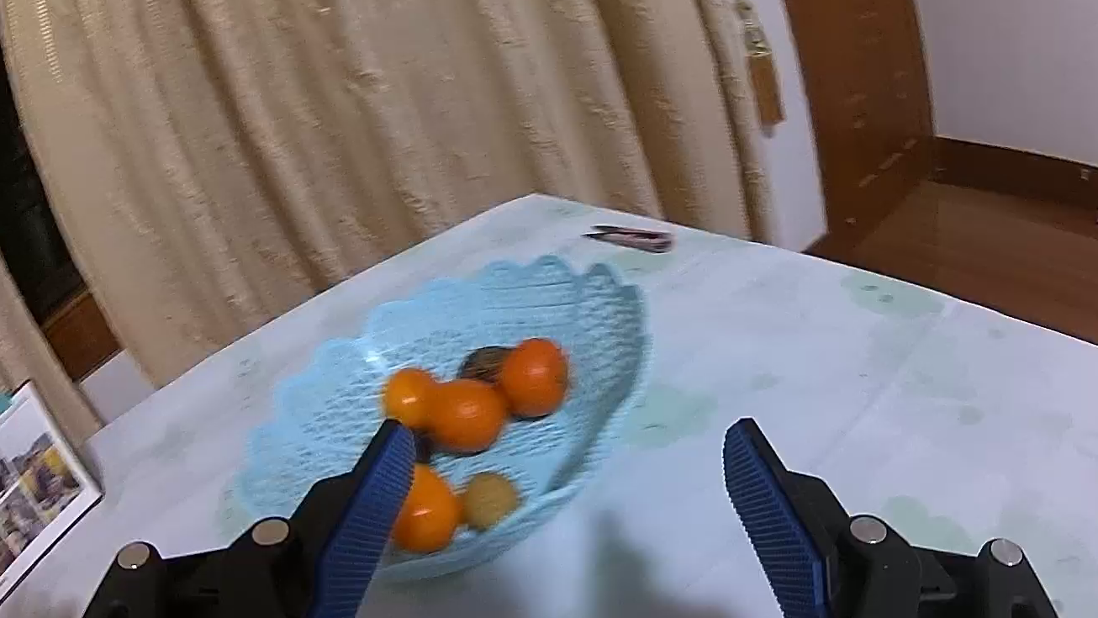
- the orange near 535,372 or the pale patterned cloth near 319,3 farther away: the pale patterned cloth
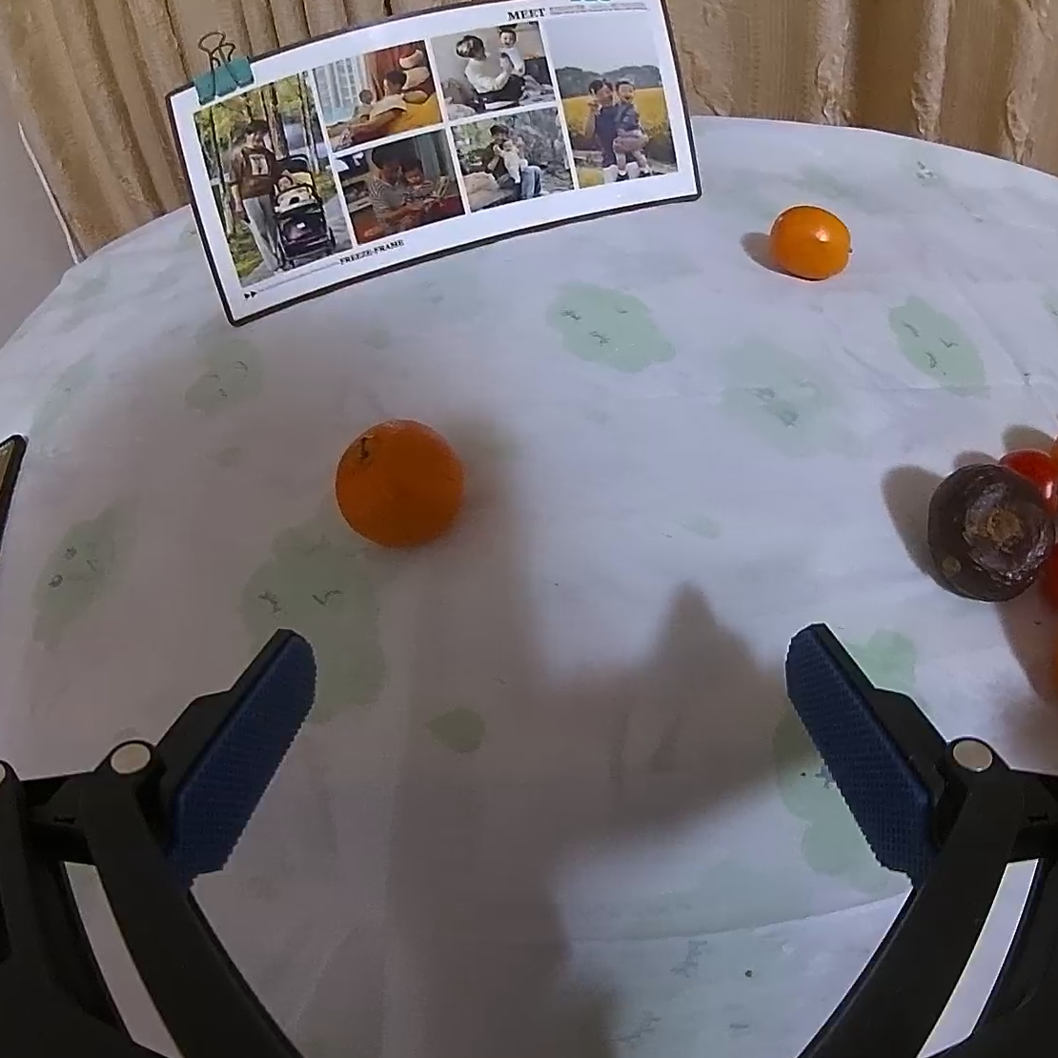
- the cloth near 552,805 or the orange near 398,483 farther away: the orange
